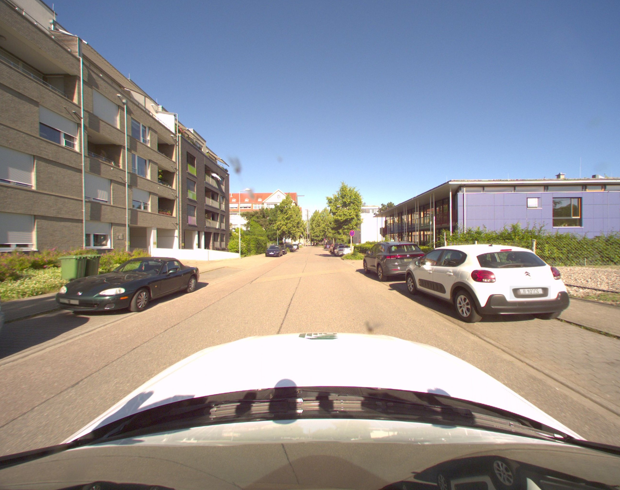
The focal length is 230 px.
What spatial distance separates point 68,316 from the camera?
17.4 ft

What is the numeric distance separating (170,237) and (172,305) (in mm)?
21782

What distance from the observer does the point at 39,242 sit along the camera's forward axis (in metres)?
12.7

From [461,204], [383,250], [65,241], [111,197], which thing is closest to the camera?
[383,250]

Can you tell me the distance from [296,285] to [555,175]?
3174 cm

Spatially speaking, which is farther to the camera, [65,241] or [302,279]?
[65,241]

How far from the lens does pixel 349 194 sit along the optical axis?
76.8 feet

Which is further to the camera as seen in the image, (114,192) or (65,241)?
(114,192)

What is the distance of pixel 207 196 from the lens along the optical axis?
107 ft

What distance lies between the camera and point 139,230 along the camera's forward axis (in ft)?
81.4

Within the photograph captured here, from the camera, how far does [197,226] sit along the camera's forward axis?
28.6 m

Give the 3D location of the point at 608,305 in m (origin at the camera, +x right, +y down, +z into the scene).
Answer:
(6.49, 1.30, 4.93)

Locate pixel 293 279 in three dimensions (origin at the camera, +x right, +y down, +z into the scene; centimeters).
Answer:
(-74, 152, 1044)

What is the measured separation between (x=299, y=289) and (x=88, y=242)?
1639 cm

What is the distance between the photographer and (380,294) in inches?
283

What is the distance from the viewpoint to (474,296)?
13.9ft

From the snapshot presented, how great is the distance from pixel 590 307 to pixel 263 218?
55.4 meters

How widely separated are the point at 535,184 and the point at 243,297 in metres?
28.2

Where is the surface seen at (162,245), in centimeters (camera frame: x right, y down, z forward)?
(-1543, 7, 2488)

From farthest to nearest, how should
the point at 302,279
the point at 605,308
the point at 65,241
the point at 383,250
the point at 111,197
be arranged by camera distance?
the point at 111,197 > the point at 65,241 > the point at 302,279 > the point at 383,250 > the point at 605,308

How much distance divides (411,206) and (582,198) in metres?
17.1

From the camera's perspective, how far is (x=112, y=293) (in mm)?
5309

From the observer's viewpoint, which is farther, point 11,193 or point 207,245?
point 207,245
